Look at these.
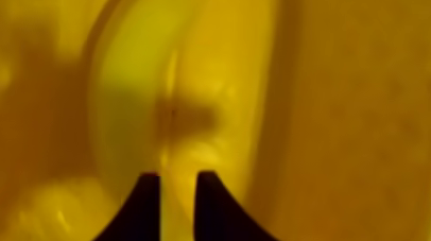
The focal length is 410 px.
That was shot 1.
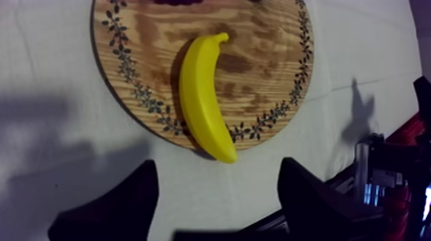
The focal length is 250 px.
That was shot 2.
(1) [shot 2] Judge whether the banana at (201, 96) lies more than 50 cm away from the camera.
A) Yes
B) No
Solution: B
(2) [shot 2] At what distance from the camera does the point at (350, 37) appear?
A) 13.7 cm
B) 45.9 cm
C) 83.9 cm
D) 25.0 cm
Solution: B
